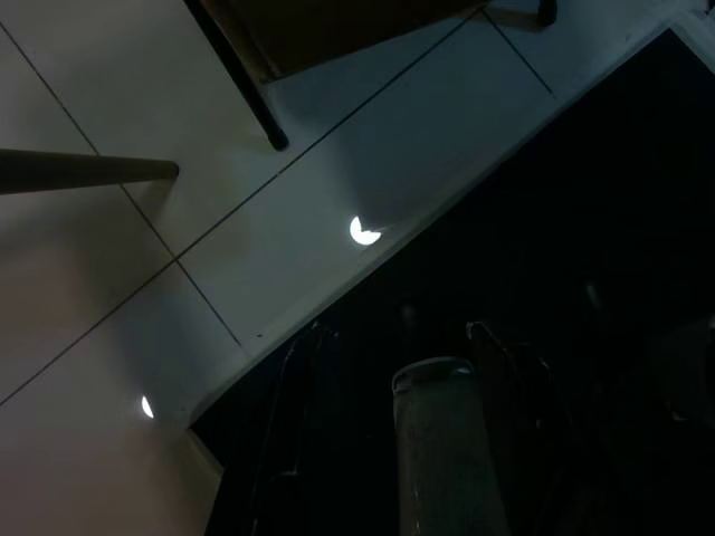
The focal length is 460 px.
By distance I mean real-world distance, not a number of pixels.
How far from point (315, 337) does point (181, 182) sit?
689 millimetres

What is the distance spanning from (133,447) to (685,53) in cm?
103.9

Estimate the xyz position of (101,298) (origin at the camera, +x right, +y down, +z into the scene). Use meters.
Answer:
(-0.432, 0.046, 0.729)

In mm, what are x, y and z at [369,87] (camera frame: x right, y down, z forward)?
(7, -281, 686)

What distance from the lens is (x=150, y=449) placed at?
728 mm

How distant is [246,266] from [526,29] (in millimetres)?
557

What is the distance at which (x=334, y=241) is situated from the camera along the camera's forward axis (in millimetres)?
695

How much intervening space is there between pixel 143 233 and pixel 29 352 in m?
0.284

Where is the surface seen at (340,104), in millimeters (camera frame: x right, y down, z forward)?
(-37, -256, 690)

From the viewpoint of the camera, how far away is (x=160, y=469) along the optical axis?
726 millimetres

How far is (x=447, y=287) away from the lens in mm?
679

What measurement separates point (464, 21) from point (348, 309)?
472 millimetres

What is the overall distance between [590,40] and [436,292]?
43.4 centimetres

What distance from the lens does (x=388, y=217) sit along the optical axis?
2.251 ft

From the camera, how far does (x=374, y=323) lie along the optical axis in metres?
0.691

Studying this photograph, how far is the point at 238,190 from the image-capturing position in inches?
27.65

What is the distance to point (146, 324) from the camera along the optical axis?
726 mm

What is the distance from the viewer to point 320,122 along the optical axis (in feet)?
2.272
